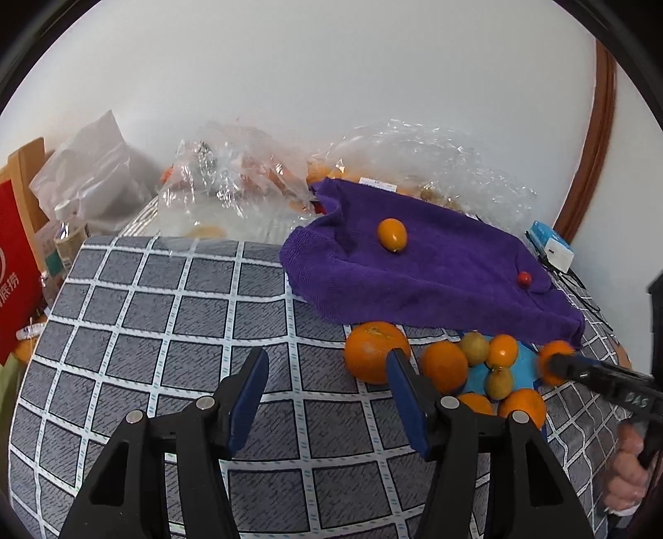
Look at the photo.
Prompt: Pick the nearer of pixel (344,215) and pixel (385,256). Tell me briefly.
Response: Pixel (385,256) is in front.

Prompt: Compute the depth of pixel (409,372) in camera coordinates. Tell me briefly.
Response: 9.5 centimeters, roughly.

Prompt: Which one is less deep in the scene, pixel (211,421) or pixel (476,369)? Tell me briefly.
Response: The nearer one is pixel (211,421).

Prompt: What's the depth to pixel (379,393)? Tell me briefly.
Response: Maybe 14.7 centimeters.

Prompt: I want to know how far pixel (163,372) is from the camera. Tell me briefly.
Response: 12.3 centimeters, roughly.

